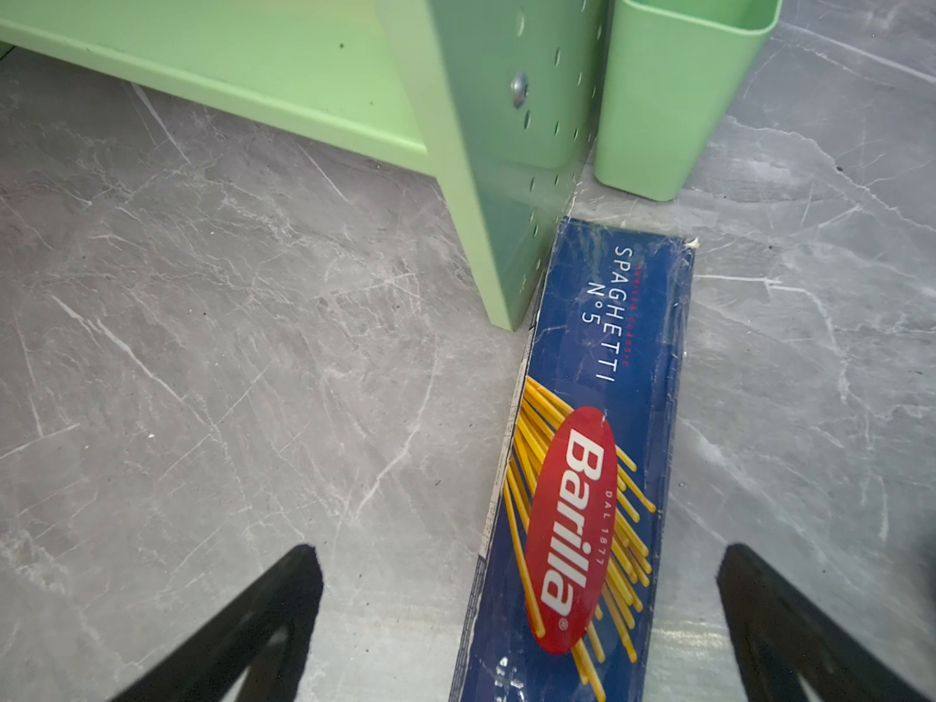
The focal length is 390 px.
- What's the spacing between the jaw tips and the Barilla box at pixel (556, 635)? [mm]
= 67
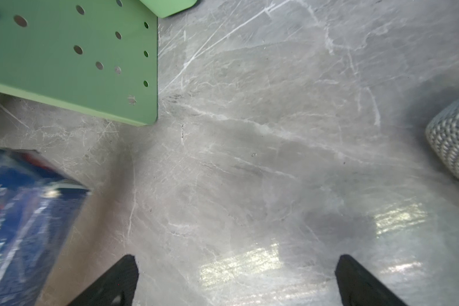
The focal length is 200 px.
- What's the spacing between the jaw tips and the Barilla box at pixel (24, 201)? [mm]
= 136
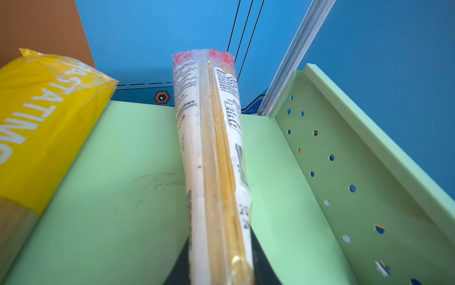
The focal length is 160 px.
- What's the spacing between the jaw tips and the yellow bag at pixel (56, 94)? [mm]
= 165
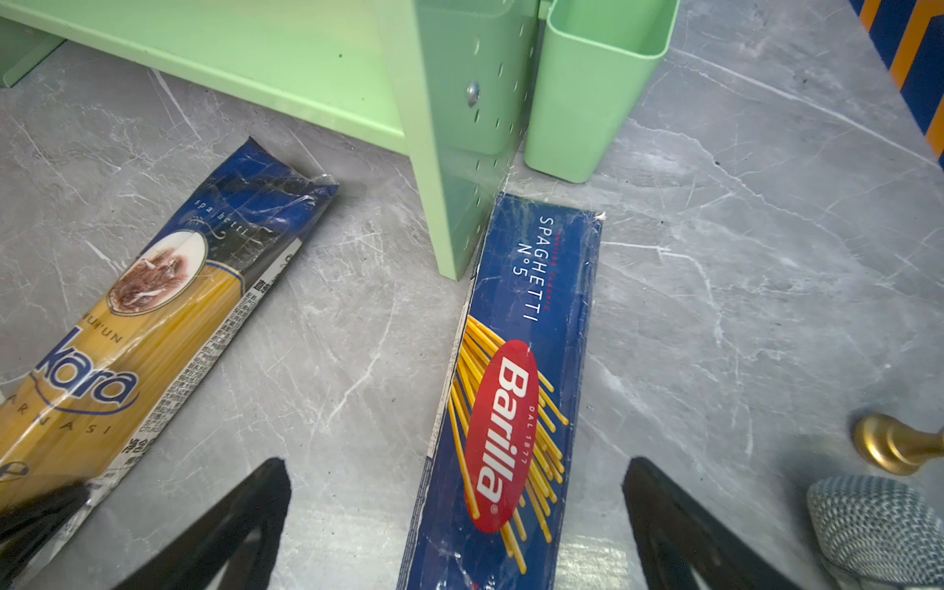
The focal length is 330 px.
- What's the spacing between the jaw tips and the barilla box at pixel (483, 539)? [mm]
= 75
